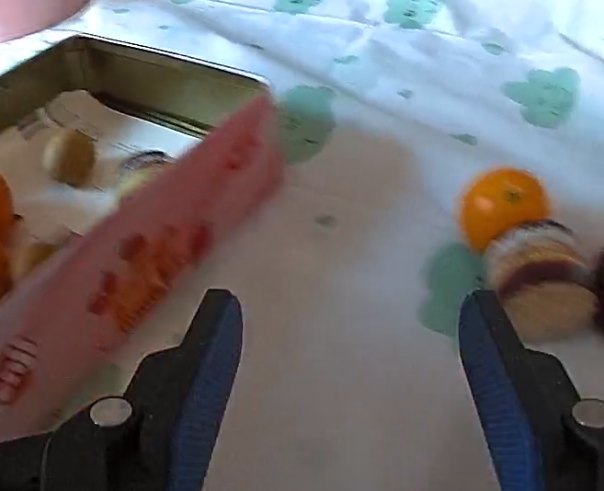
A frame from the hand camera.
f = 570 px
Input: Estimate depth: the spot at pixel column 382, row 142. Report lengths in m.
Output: 0.273 m
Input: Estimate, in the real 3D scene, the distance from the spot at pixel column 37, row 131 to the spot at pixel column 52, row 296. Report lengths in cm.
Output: 16.9 cm
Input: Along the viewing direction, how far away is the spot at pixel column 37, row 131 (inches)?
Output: 11.5 in
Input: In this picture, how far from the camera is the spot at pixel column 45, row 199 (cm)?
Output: 25.7 cm
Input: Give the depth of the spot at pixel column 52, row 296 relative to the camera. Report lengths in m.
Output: 0.162 m
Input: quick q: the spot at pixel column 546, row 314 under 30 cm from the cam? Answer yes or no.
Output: yes
